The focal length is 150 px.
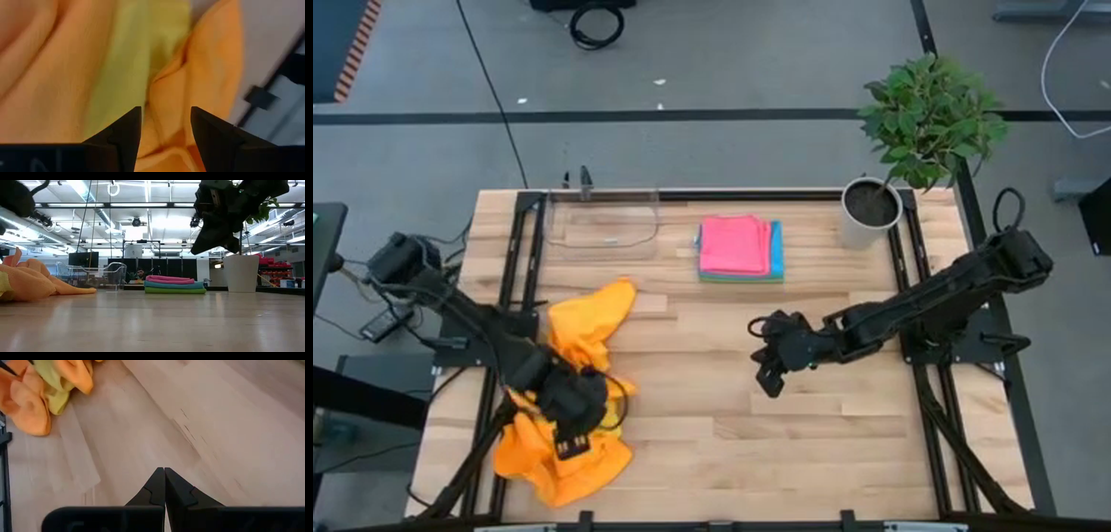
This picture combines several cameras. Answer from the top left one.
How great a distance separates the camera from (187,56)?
133mm

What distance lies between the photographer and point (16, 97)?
0.365ft

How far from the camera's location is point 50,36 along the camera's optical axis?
0.113 metres

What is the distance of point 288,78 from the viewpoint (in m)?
0.206

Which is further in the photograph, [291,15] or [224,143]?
[291,15]

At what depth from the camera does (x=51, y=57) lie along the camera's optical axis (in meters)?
0.112

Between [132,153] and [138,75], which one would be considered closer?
[132,153]

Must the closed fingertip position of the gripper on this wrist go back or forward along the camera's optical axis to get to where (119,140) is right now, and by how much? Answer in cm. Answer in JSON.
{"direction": "back", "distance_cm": 4.9}

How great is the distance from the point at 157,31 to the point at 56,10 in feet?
0.254

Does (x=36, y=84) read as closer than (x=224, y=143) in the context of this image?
No

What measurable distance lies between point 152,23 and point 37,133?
0.420 ft

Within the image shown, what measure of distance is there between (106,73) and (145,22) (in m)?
0.053

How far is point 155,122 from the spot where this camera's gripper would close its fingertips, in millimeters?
28

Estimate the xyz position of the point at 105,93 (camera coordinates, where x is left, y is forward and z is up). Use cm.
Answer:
(4.0, 12.9, -0.5)

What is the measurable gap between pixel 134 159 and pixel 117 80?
6.6cm

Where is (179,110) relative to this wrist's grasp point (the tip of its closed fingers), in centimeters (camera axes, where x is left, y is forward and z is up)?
(-1.2, 2.4, 0.0)

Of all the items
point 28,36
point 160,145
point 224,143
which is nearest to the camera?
point 224,143

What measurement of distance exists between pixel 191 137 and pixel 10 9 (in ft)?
0.543

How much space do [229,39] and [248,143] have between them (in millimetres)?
111

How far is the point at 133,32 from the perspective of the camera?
0.401 ft

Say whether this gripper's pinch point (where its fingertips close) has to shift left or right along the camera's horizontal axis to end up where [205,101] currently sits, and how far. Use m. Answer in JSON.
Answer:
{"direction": "right", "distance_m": 0.037}

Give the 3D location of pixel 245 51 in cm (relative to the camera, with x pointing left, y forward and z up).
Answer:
(-10.3, 17.2, 4.1)

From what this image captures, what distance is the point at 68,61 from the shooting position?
0.116m

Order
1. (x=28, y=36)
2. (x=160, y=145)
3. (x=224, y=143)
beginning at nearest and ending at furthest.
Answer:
(x=224, y=143) < (x=28, y=36) < (x=160, y=145)

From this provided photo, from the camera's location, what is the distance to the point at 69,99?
4.82 inches

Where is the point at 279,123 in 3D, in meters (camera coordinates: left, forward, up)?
(-0.201, 0.244, -0.058)

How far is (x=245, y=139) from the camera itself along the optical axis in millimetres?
61
